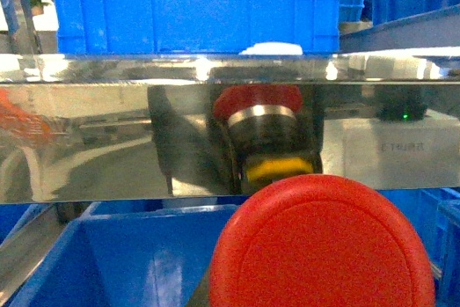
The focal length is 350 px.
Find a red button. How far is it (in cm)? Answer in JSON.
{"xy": [321, 276], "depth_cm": 6.2}
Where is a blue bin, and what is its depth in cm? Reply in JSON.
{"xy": [114, 283], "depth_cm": 54.6}
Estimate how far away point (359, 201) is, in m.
0.063
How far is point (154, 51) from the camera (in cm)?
50.8
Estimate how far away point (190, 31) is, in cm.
50.7
